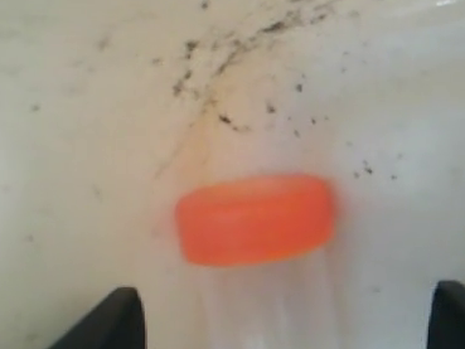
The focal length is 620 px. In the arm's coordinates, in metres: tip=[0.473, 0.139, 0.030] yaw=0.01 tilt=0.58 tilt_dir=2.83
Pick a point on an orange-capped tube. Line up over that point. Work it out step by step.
Orange-capped tube: at (256, 233)
Where the gripper would land: (334, 291)
Error right in the picture ≈ -0.006 m
Error up in the picture ≈ 0.018 m
Picture right, in the arm's axes = (cos(yaw), sin(yaw)) = (cos(0.01), sin(0.01)) = (1.000, 0.010)
Picture up, in the arm's axes = (-sin(yaw), cos(yaw)) = (-0.010, 1.000)
Move = error right * picture right + error up * picture up = -0.006 * (1.000, 0.010) + 0.018 * (-0.010, 1.000) = (-0.006, 0.018) m
Goal = tip + move = (0.473, 0.139) + (-0.006, 0.018) = (0.467, 0.157) m
Length of the move = sqrt((-0.006)^2 + 0.018^2) = 0.019 m
Lined up before moving (within 0.02 m)? 0.019 < 0.02, so yes
